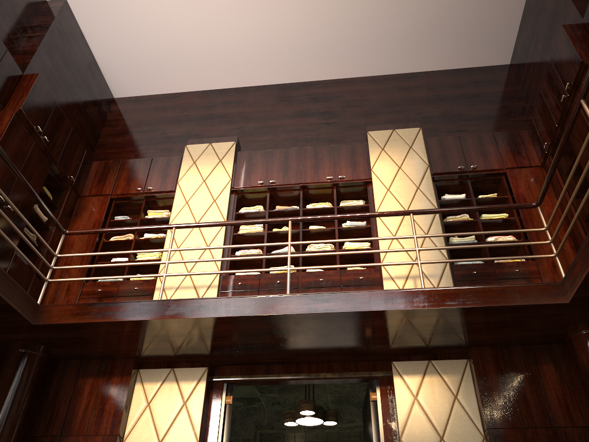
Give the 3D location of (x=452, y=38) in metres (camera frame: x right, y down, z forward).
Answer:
(2.01, -2.31, 6.46)

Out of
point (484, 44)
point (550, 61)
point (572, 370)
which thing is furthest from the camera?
point (484, 44)

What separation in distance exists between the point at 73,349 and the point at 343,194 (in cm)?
301

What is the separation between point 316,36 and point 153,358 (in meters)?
4.38

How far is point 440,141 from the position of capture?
556 centimetres

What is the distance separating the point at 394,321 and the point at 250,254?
72.4 inches

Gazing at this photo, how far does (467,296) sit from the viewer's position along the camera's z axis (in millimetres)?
3518

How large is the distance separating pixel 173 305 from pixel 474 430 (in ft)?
7.73

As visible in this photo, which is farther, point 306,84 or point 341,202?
point 306,84

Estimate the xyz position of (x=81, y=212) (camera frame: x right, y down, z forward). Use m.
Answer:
(-2.30, -0.09, 5.52)

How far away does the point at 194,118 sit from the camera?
6790mm

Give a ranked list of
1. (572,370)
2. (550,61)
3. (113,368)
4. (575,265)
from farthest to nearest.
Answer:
(550,61) → (113,368) → (572,370) → (575,265)

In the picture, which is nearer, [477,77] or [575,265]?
[575,265]

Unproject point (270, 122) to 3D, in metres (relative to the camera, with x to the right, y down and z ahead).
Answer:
(-0.31, -1.27, 6.57)

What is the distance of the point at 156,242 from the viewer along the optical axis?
5343 millimetres

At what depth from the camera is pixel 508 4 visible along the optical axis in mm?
6094

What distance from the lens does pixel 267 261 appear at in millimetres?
5051

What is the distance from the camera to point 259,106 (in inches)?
267

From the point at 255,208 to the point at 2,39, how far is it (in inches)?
124

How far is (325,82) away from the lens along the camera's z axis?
22.8ft

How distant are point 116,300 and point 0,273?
1.41m

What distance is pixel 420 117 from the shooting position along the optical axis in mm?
6304

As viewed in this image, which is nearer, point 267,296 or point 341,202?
point 267,296
